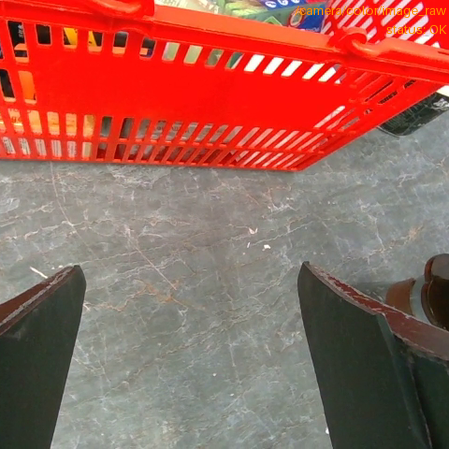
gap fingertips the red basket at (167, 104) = 217 mm
